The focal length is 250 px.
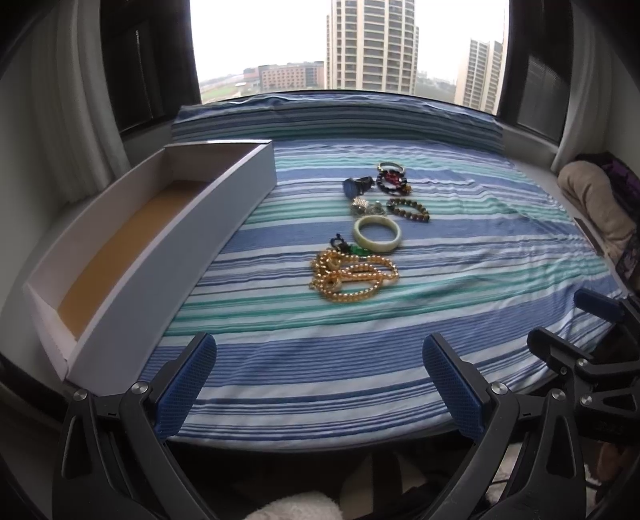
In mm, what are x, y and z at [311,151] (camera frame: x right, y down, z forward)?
(-17, -301, 611)

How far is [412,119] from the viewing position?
661 millimetres

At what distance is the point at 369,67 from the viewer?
676 mm

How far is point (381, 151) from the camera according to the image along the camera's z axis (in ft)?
2.02

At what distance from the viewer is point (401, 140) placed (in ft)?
2.26

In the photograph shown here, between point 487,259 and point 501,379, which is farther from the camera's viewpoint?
point 487,259

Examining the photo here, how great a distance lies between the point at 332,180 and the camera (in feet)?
1.65

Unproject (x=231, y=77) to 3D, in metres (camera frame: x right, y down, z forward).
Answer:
(-0.310, -0.673, 0.660)

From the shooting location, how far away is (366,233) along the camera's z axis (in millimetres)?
386

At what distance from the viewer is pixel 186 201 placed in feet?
1.54

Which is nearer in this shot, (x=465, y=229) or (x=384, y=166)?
(x=465, y=229)

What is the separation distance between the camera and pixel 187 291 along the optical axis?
1.004 ft

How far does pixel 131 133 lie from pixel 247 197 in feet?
2.53

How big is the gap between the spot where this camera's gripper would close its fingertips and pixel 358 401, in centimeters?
14.2

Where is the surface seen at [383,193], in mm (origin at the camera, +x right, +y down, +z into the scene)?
(131, -143, 470)

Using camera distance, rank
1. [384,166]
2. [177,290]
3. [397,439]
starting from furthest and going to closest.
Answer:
[384,166], [177,290], [397,439]

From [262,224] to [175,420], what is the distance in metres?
0.37

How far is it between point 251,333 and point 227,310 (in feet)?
0.16

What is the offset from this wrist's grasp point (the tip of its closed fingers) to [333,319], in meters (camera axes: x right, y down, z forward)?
(0.019, 0.029, 0.156)

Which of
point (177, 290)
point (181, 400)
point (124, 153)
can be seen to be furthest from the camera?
point (124, 153)

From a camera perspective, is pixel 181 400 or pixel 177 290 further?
pixel 177 290

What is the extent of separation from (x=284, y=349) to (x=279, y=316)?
0.04 meters

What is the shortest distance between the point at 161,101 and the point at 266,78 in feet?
1.36

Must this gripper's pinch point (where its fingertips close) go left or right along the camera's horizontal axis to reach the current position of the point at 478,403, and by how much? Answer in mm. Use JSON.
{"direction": "right", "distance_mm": 52}

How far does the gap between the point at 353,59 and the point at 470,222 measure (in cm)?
71.6

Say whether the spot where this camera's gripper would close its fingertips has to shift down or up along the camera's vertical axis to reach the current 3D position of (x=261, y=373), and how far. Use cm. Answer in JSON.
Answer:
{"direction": "down", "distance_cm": 8.1}

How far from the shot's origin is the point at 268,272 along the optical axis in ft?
1.10
